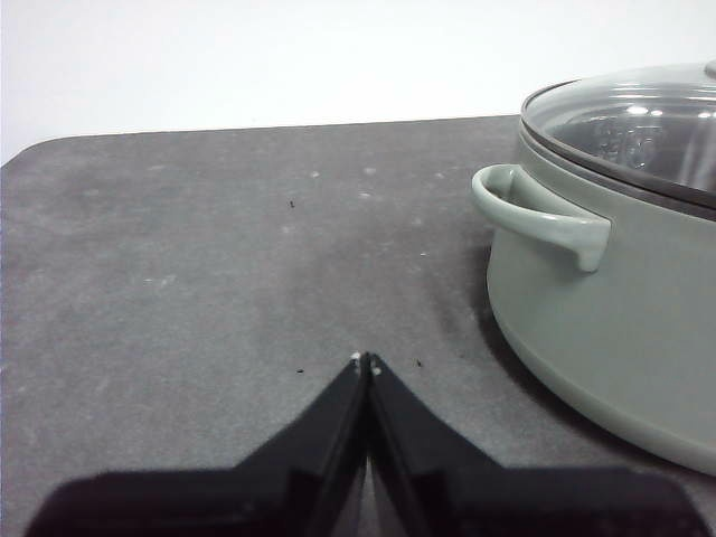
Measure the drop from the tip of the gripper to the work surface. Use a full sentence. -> The tool tip's height over the work surface is 12.0 cm.
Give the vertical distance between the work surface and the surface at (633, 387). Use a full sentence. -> The surface at (633, 387) is 5.2 cm above the work surface.
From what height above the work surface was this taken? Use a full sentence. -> The lens's height over the work surface is 21.3 cm.
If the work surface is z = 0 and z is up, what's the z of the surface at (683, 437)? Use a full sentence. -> Relative to the work surface, the height of the surface at (683, 437) is 3.8 cm.
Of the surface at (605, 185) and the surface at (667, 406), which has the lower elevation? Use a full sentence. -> The one that's lower is the surface at (667, 406).
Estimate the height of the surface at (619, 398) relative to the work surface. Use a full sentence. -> Relative to the work surface, the height of the surface at (619, 398) is 4.3 cm.
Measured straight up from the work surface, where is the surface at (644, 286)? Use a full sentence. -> The surface at (644, 286) is 9.9 cm above the work surface.
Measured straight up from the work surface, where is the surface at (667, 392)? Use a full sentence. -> Measured up from the work surface, the surface at (667, 392) is at 5.7 cm.
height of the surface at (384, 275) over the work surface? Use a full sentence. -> Measured up from the work surface, the surface at (384, 275) is at 0.0 cm.
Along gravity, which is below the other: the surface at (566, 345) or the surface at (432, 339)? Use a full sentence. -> Of the surface at (566, 345) and the surface at (432, 339), the surface at (432, 339) is lower.
